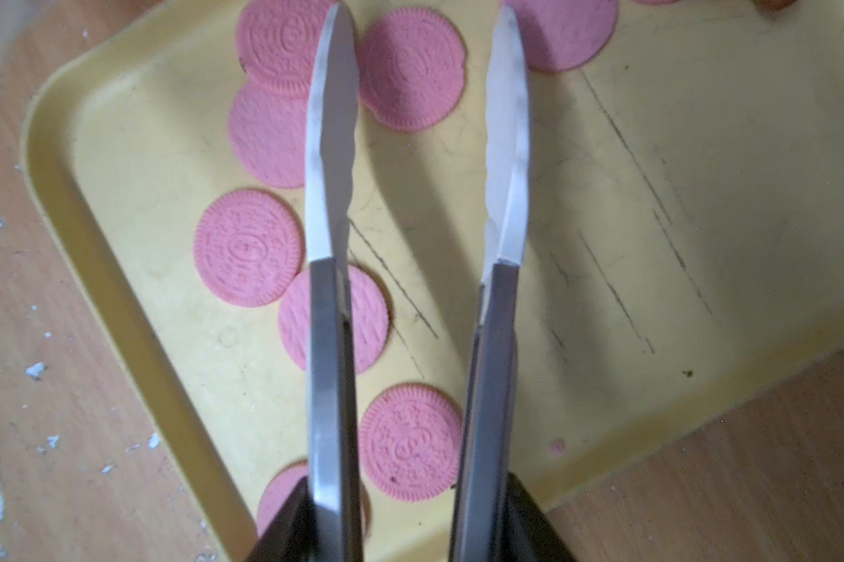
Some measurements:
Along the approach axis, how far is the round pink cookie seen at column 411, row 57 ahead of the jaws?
10.6 cm.

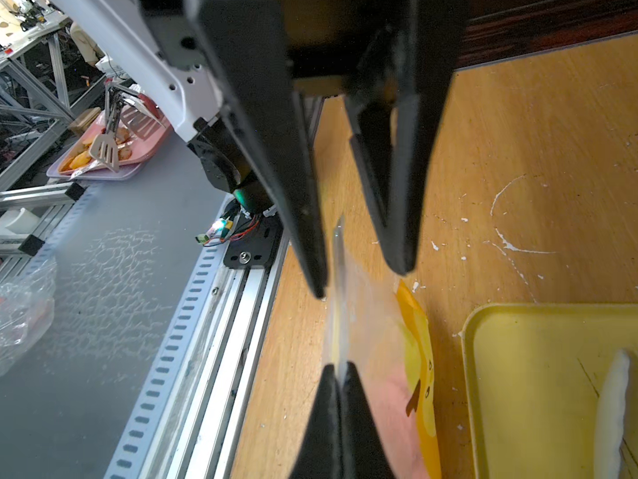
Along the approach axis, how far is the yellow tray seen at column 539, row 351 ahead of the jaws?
10.7 cm.

